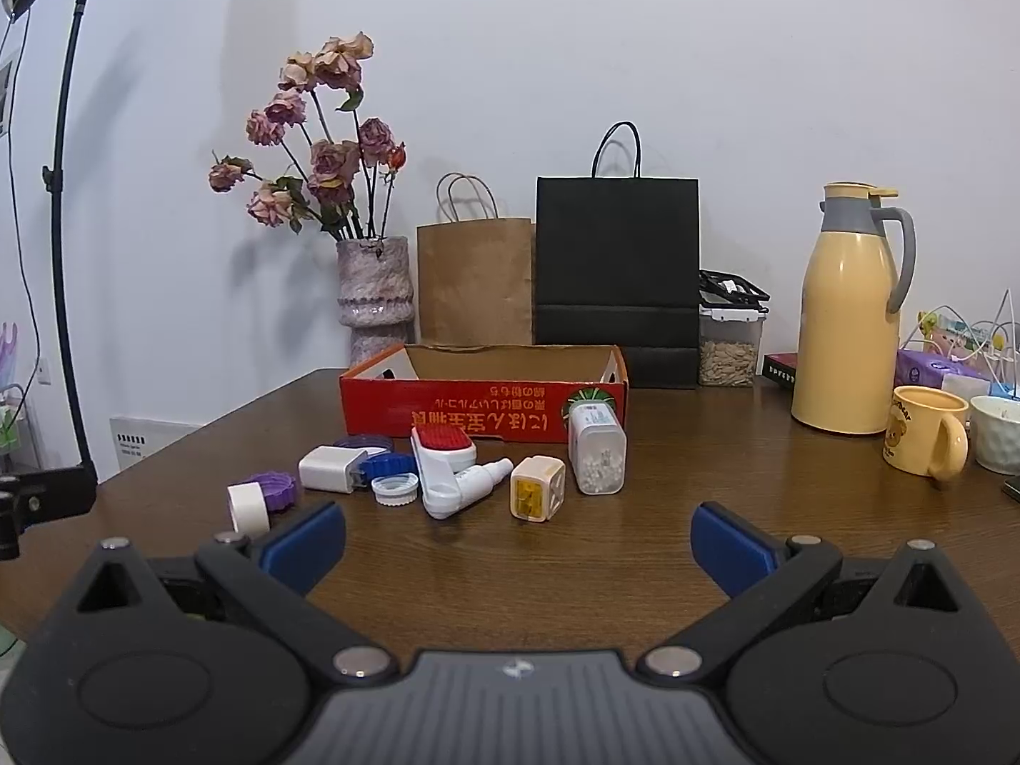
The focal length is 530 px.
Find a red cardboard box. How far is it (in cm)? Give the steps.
Pixel: (496, 391)
Edges: (341, 393), (626, 394)
Apparent span = √((626 - 341)² + (394 - 393)²) = 285 px
Physical span ≈ 32.1 cm
Distance from the camera = focal length · physical span / apparent span = 530 · 32.1 / 285 = 59.7 cm
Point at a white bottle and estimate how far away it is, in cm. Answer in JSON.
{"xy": [596, 433], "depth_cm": 44.0}
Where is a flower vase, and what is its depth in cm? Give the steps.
Pixel: (377, 298)
Edges: (339, 303), (413, 298)
Apparent span = √((413 - 339)² + (303 - 298)²) = 74 px
Physical span ≈ 12.5 cm
Distance from the camera = focal length · physical span / apparent span = 530 · 12.5 / 74 = 89.5 cm
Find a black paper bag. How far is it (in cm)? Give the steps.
Pixel: (616, 243)
Edges: (535, 254), (699, 255)
Apparent span = √((699 - 535)² + (255 - 254)²) = 164 px
Physical span ≈ 24.9 cm
Distance from the camera = focal length · physical span / apparent span = 530 · 24.9 / 164 = 80.5 cm
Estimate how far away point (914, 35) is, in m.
0.666
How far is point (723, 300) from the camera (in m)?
0.770
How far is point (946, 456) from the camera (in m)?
0.387
